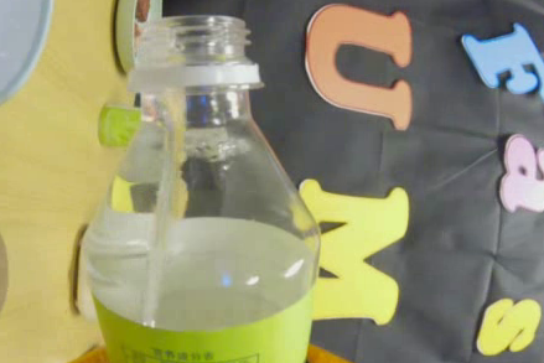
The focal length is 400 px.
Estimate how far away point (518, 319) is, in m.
0.848
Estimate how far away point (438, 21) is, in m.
0.824
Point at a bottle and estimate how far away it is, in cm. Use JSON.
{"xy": [202, 238], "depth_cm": 8.8}
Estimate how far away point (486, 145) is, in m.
0.843
